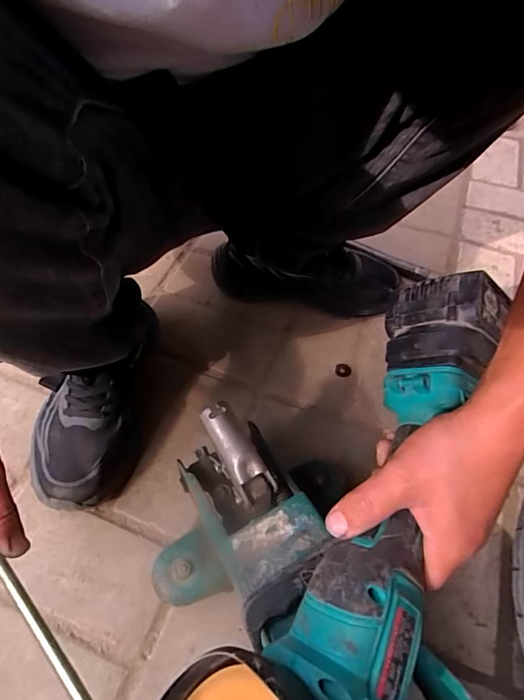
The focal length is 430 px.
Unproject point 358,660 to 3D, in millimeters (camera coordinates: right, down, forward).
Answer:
(47, 152, 211)

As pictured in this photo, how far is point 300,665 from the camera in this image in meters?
0.214

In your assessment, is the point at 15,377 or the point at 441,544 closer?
the point at 441,544

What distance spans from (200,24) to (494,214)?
67.7 centimetres

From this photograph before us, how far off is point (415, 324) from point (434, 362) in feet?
0.121

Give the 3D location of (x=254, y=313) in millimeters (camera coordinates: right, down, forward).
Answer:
(-10, -50, 589)

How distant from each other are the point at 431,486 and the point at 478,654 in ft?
0.825

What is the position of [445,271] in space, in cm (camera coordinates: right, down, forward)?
(27.5, -11.8, 64.5)

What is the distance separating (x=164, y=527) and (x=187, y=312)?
28.8 cm

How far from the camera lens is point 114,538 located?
424mm

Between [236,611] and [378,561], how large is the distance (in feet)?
0.688

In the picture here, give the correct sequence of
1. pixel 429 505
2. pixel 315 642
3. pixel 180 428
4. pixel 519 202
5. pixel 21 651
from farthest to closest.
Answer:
pixel 519 202, pixel 180 428, pixel 21 651, pixel 429 505, pixel 315 642

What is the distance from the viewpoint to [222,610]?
390mm

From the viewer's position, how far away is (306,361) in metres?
0.551

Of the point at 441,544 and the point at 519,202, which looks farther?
the point at 519,202

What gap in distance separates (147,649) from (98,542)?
0.343ft

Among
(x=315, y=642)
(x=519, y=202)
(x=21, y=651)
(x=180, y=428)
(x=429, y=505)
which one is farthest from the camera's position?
(x=519, y=202)

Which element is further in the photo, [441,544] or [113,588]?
[113,588]

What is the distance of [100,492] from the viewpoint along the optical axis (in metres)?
0.427

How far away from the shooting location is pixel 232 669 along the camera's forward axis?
0.737ft

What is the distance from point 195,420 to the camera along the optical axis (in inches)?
19.70

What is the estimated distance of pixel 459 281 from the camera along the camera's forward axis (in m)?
0.312

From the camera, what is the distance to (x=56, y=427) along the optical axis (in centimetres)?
43.8
